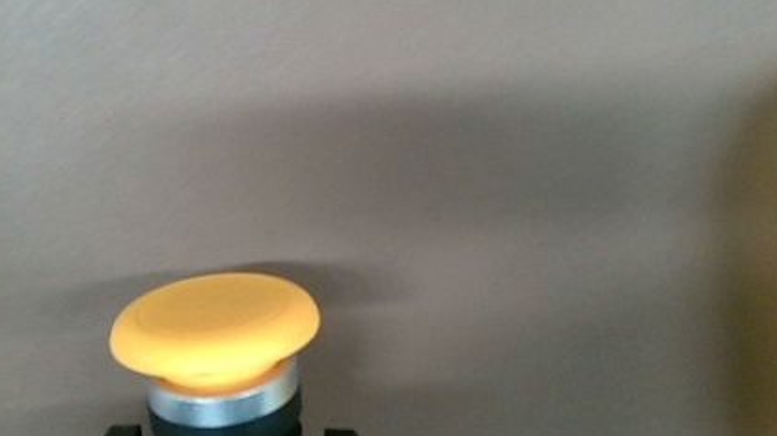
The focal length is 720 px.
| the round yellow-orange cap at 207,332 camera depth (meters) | 0.129 |
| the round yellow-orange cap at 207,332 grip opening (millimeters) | 38 |
